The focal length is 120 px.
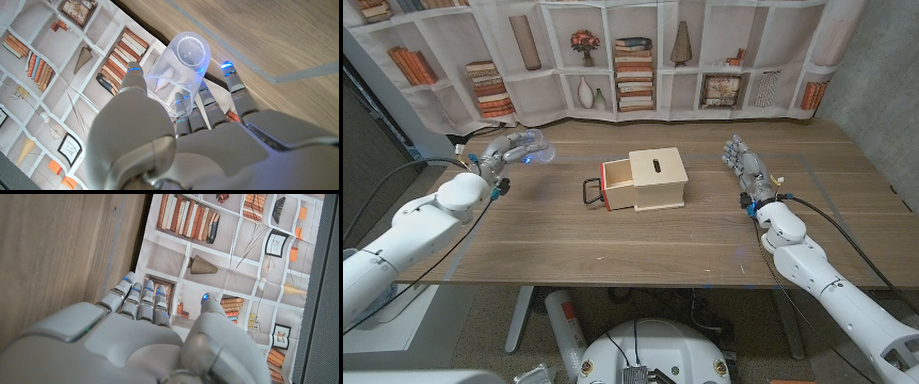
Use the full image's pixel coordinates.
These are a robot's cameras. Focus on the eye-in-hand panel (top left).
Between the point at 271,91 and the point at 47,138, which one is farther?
the point at 47,138

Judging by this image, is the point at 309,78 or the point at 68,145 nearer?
the point at 309,78

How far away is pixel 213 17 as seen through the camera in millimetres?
231

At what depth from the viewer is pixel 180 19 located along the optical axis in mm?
314

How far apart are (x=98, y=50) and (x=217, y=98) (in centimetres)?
53.9

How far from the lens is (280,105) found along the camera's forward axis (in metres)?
0.32

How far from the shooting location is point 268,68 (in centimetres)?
23.9

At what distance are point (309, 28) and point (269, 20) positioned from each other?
44 mm

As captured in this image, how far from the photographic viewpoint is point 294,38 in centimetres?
16.3

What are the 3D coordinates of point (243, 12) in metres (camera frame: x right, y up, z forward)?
(0.113, 0.128, 0.183)

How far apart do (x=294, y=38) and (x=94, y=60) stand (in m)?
0.63

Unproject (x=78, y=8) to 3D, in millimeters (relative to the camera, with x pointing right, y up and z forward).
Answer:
(-423, 394, 544)

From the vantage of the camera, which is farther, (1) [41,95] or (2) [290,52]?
(1) [41,95]

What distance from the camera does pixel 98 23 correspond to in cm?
52.9

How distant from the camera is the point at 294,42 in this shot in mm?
167

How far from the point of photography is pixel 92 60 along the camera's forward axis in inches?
20.69

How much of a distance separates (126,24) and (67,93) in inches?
15.40

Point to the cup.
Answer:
(182, 69)
